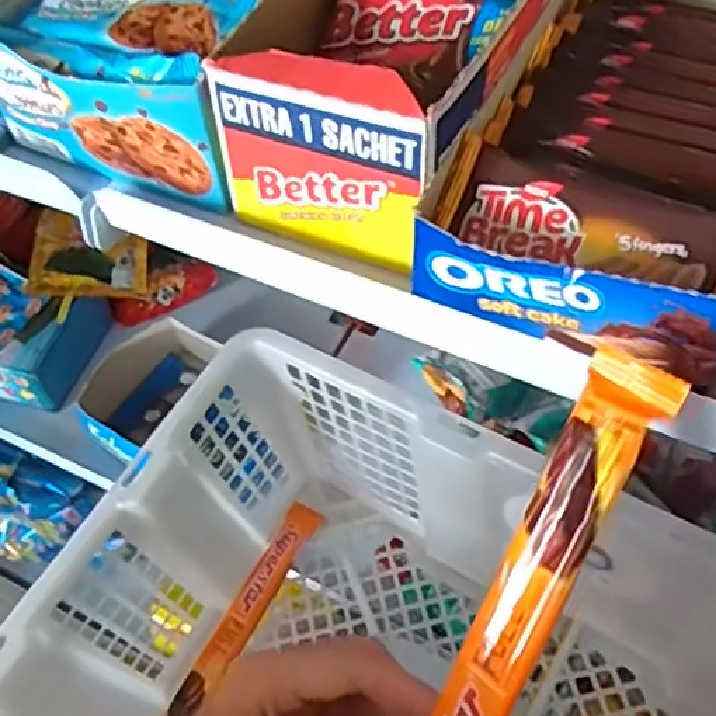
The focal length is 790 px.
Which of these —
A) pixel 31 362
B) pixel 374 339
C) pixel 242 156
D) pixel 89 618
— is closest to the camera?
pixel 242 156

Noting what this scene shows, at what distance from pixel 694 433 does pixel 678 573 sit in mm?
141

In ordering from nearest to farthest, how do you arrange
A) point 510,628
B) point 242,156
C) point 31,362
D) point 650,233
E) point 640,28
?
point 510,628, point 650,233, point 242,156, point 640,28, point 31,362

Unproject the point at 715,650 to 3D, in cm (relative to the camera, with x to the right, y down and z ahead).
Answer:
(18.4, 15.0, 43.1)

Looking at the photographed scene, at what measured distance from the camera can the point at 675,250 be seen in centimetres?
29.4

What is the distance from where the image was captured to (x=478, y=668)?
268 millimetres

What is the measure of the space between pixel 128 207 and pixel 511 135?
194 millimetres

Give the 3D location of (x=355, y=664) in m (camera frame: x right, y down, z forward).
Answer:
(-0.001, 0.109, 0.291)

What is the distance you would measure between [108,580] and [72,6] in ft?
1.03

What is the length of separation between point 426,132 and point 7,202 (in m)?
0.67

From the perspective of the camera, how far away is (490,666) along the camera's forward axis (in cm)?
26.5

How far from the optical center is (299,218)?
0.35m

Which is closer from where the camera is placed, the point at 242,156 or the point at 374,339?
the point at 242,156

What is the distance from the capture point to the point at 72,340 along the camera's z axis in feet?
2.57

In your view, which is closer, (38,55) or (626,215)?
(626,215)

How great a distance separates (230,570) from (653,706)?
11.01 inches

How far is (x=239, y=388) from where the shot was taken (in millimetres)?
502

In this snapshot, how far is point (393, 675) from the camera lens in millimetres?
289

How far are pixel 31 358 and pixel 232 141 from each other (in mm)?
493

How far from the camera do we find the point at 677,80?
372 millimetres

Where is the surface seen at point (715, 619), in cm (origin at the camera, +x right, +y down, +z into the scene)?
(17.4, 12.7, 40.7)

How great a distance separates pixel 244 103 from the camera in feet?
1.03

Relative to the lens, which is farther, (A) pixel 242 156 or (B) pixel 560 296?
(A) pixel 242 156
